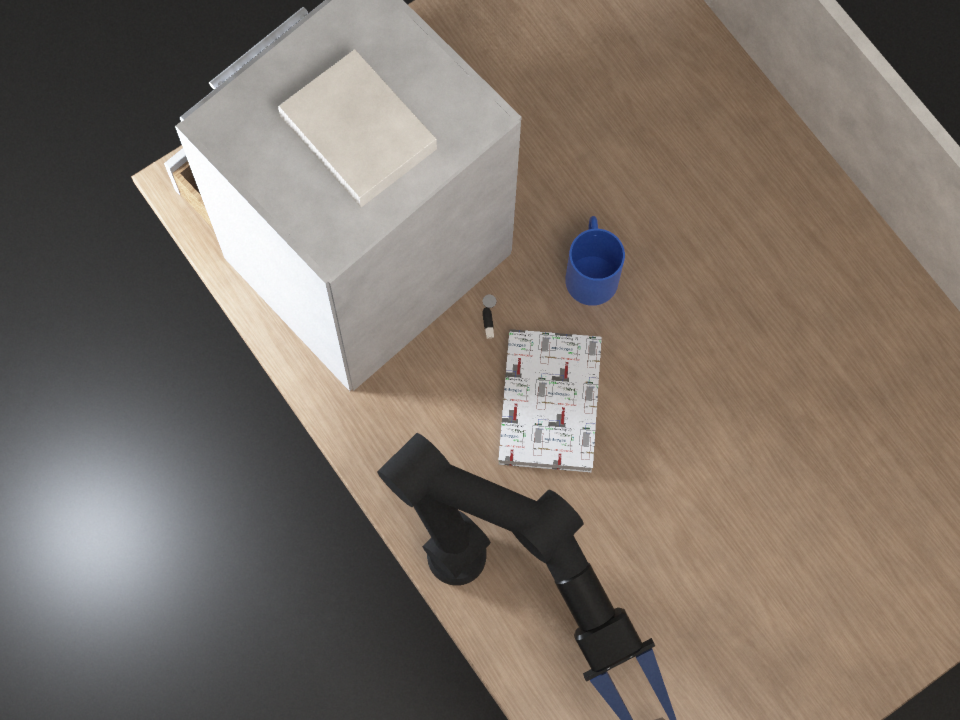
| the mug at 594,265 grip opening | 0.08 meters. |
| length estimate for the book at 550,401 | 0.21 meters. |
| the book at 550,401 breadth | 0.14 meters. |
